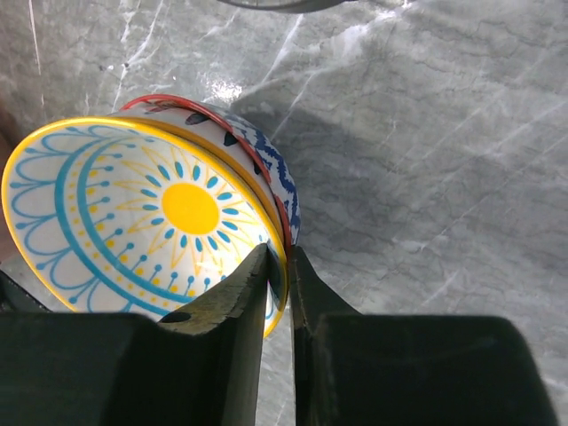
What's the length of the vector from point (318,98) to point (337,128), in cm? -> 1.7 cm
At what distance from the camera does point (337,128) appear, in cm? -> 17.5 cm
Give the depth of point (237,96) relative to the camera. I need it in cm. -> 19.5 cm
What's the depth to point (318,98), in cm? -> 17.4 cm
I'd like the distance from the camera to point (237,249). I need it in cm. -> 18.4 cm
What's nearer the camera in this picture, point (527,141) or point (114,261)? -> Point (527,141)
